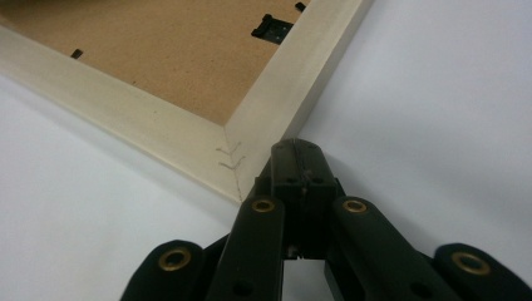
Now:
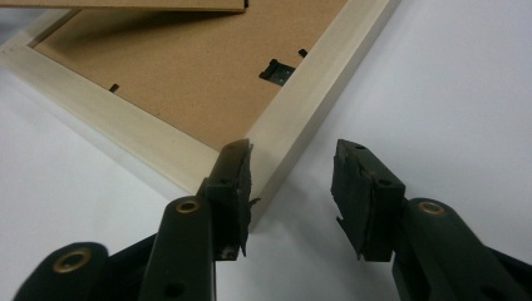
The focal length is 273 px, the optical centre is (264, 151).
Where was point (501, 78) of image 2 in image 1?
out of view
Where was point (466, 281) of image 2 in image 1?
on the gripper
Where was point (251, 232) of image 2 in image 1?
out of view
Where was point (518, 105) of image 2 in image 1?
out of view
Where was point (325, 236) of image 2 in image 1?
out of view
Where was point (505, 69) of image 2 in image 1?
out of view
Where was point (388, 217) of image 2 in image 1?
on the gripper
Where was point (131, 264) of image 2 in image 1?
on the gripper
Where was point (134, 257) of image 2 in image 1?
on the gripper
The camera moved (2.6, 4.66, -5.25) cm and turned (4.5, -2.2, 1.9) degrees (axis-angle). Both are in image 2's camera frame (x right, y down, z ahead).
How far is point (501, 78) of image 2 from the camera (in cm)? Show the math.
In image 1: out of view, so can't triangulate
Depth ≈ 14.2 cm
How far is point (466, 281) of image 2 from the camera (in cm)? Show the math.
In image 1: it moves with the camera, so can't triangulate
Depth ≈ 4.8 cm
